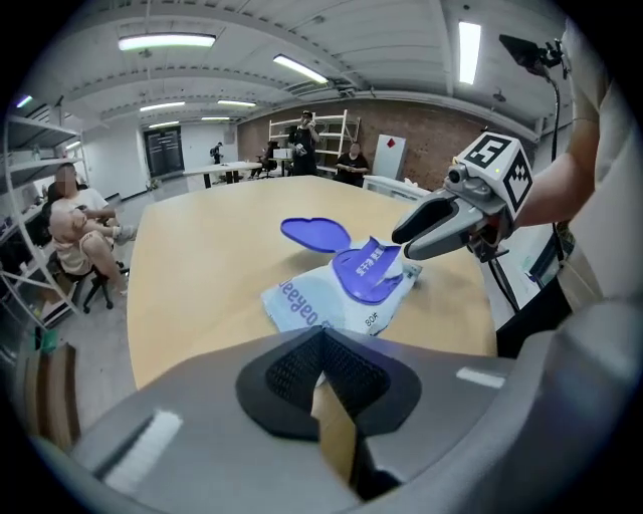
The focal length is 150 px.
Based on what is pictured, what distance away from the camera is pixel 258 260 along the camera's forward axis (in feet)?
0.793

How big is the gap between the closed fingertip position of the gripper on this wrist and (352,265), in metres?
0.072

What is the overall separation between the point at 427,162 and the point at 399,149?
834 mm

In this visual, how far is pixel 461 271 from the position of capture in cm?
27.3

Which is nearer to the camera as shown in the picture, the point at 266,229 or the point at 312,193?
the point at 266,229

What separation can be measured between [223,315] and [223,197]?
522mm

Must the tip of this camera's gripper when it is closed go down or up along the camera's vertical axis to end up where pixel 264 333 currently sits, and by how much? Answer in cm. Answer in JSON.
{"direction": "down", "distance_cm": 3.0}

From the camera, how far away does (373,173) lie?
299.2 centimetres

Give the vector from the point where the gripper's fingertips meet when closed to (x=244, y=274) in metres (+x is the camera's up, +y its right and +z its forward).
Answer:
(0.025, -0.122, 0.101)

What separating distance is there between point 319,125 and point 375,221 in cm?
497.9

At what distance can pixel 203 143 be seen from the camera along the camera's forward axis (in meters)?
4.642

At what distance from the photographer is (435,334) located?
15.3 centimetres

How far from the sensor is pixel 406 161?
114.76 inches

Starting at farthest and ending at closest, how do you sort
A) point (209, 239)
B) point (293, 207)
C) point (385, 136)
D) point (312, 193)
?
point (385, 136), point (312, 193), point (293, 207), point (209, 239)

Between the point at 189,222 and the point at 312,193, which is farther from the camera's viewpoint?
the point at 312,193

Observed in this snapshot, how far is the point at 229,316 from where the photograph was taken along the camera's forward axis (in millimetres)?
153

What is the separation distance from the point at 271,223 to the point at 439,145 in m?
3.973

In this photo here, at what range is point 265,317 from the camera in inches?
6.35

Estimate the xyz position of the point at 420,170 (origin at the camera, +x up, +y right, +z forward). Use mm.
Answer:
(1923, 2229, 2800)

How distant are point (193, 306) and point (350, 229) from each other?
1.137 ft

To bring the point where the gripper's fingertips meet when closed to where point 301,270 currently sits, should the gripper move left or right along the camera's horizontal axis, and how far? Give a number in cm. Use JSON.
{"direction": "left", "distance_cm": 3.8}

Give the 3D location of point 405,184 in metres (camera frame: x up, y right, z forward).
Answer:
(0.911, 1.072, 1.693)

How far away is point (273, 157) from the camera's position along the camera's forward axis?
3890 millimetres

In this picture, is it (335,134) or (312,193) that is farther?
(335,134)

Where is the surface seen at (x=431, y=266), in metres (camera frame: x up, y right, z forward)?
(-0.024, 0.229, 0.275)

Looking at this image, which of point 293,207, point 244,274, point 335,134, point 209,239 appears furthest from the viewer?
point 335,134

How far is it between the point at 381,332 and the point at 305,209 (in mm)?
399
